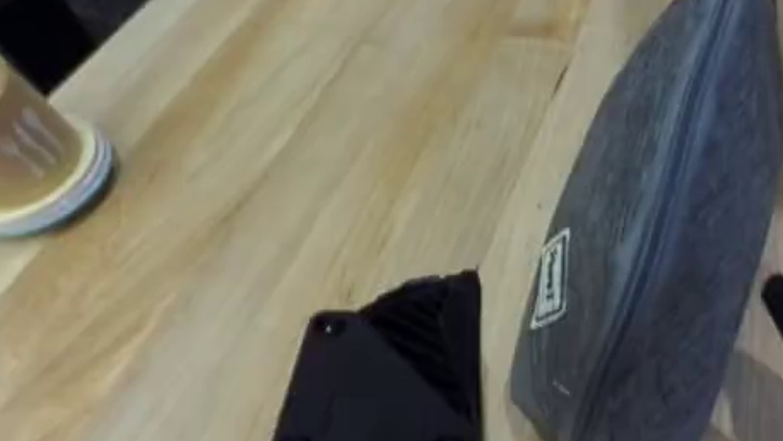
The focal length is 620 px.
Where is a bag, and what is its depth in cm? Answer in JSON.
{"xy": [664, 211], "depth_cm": 18.7}
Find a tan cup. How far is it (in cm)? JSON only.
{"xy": [11, 142], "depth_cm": 30.1}
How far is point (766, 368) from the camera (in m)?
0.25
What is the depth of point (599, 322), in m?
0.20
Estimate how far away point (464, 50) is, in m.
0.39
